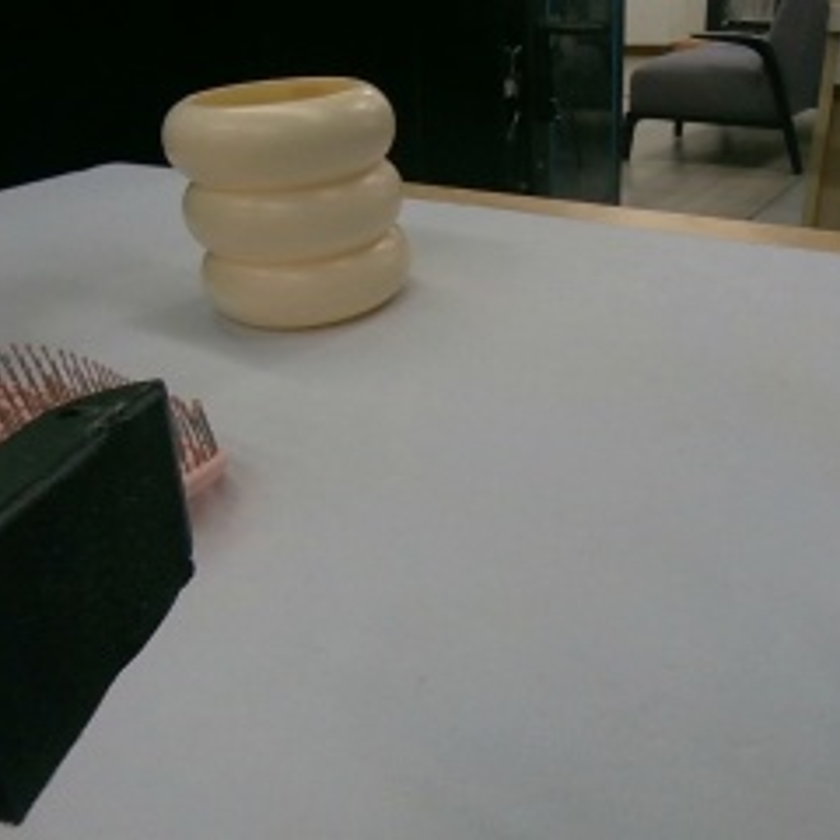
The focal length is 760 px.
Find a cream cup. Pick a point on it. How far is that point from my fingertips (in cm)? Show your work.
Where the fingertips would meet: pixel (566, 477), depth ~ 11.2 cm
Cream cup: pixel (285, 201), depth ~ 33.0 cm
Ahead = object depth - fingertip depth = 33.0 - 11.2 = 21.8 cm
Right of the fingertips ~ -10.5 cm
Down from the fingertips ~ -10.4 cm
Total distance = sqrt(ahead**2 + right**2 + down**2) = sqrt(21.8**2 + (-10.5)**2 + (-10.4)**2) = 26.3 cm
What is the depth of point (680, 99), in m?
3.263
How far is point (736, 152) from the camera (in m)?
3.558
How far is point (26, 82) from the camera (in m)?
1.165
